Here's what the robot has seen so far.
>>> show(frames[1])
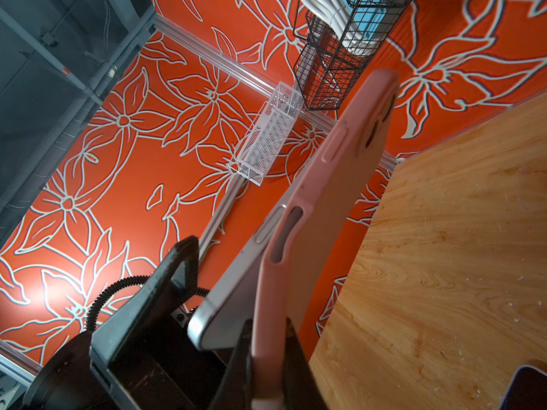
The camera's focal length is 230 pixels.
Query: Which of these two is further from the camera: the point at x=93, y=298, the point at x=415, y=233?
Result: I think the point at x=93, y=298.
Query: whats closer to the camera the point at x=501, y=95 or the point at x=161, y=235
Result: Looks like the point at x=501, y=95.
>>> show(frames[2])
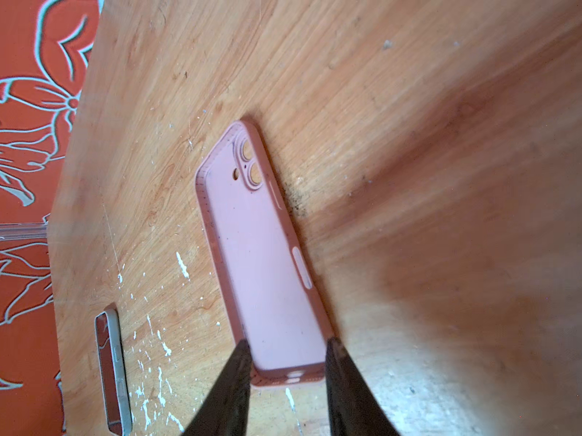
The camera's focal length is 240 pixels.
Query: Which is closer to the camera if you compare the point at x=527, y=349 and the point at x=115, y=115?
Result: I'd say the point at x=527, y=349.
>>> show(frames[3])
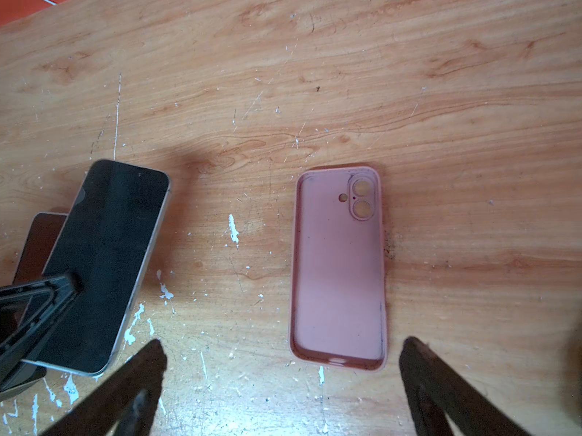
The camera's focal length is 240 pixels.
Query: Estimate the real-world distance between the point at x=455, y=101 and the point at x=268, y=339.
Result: roughly 25.2 centimeters
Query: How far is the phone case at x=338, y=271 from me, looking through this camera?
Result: The depth is 20.7 centimeters.
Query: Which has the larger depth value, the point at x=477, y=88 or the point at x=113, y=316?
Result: The point at x=477, y=88 is the farther one.
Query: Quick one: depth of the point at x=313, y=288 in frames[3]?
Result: Somewhere near 20.9 centimeters.
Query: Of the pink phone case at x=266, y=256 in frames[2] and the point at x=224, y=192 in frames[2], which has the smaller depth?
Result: The nearer one is the pink phone case at x=266, y=256 in frames[2].
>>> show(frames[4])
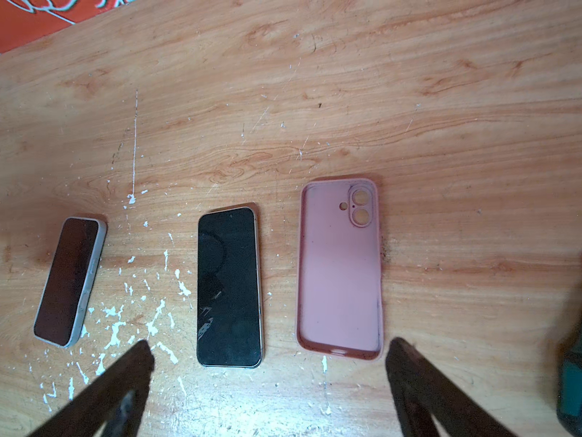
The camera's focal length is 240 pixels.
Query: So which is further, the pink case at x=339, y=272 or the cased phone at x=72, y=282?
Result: The cased phone, it's more distant.
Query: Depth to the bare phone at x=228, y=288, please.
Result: It's about 25.0 centimeters away.
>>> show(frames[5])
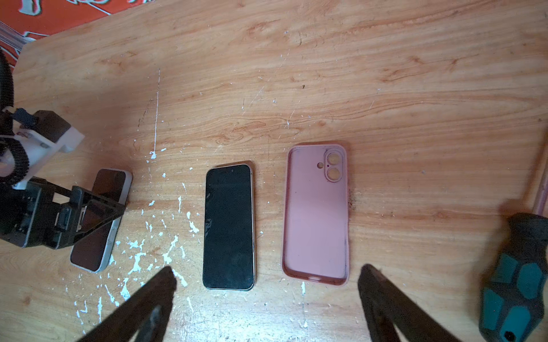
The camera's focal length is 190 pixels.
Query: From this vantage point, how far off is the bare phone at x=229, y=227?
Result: Looks like 25.2 centimeters.
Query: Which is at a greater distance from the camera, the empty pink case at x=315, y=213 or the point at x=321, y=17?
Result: It's the point at x=321, y=17.
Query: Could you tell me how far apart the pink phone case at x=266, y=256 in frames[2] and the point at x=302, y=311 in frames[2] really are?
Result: It's about 3.8 centimeters.
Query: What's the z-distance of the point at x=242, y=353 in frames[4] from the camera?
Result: 23.3 centimeters or so.
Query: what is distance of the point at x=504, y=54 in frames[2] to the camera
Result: The point at x=504, y=54 in frames[2] sits about 8.3 centimeters away.
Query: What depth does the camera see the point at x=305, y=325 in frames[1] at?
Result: It's roughly 72.0 centimeters from the lens.
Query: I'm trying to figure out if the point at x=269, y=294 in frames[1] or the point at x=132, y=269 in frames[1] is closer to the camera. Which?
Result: The point at x=269, y=294 in frames[1] is the nearer one.
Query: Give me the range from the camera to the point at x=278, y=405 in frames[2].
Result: 15.4 centimeters.
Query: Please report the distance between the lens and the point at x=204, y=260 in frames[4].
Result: It's roughly 26.4 centimeters from the lens.
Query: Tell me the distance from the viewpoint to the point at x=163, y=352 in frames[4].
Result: Approximately 25.9 centimeters.
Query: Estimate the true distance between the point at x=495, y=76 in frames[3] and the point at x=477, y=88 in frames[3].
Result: Around 1.7 centimeters.
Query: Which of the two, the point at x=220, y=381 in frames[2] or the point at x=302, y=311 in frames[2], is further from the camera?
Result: The point at x=302, y=311 in frames[2] lies farther out.
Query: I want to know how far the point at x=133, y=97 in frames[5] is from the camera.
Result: I'd say 38.1 centimeters.
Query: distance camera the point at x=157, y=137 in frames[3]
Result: Close to 29.3 centimeters.
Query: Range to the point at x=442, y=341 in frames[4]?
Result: The camera is 20.9 centimeters from the point at x=442, y=341 in frames[4].
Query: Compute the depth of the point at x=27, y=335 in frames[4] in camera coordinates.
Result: It's roughly 30.6 centimeters from the lens.
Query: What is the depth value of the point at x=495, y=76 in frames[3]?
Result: That's 21.4 centimeters.
